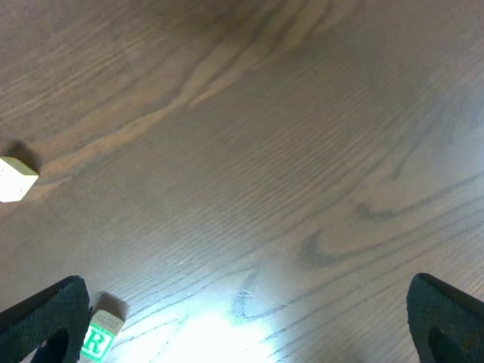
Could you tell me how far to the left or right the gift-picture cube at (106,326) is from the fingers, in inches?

5.1 inches to the left.

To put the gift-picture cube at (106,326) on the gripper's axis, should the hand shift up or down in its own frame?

Down.

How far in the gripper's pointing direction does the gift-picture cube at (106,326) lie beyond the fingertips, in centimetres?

About 15.0 centimetres.

